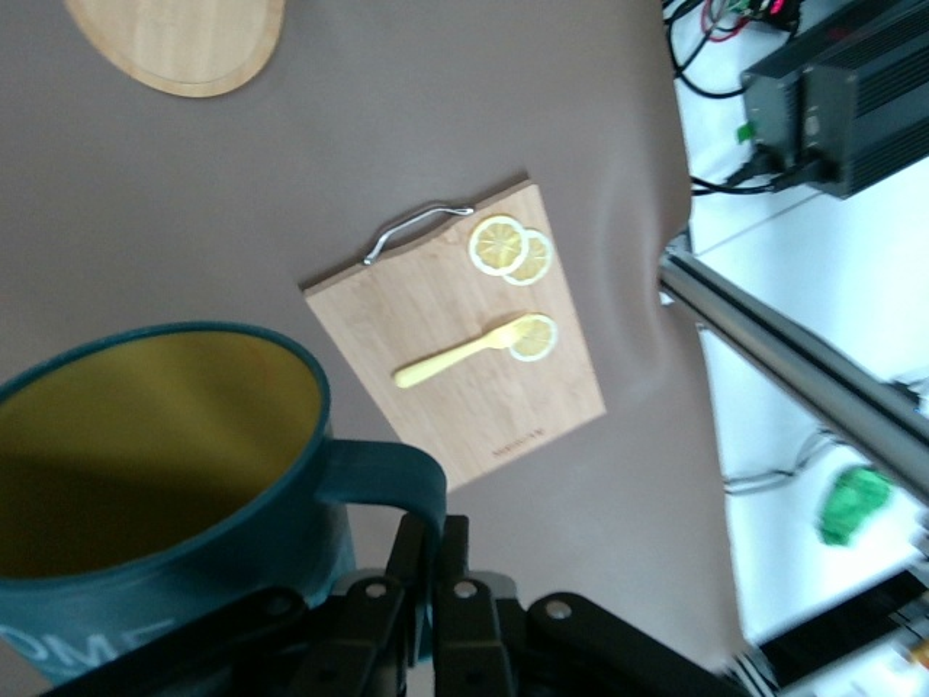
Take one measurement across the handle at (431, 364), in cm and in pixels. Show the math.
Actual size: about 10.4 cm
Endpoints: (395, 383), (483, 339)
Size in pixels = sqrt((483 - 395)^2 + (383 - 339)^2) = 98 px
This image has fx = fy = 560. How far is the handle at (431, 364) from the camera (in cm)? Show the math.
Distance = focal length * actual size / size in pixels = 560 * 10.4 / 98 = 59.4 cm
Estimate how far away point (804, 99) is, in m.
0.51
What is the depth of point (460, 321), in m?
0.58
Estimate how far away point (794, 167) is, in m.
0.53
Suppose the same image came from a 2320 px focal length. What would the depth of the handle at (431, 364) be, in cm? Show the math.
Distance = focal length * actual size / size in pixels = 2320 * 10.4 / 98 = 246.2 cm
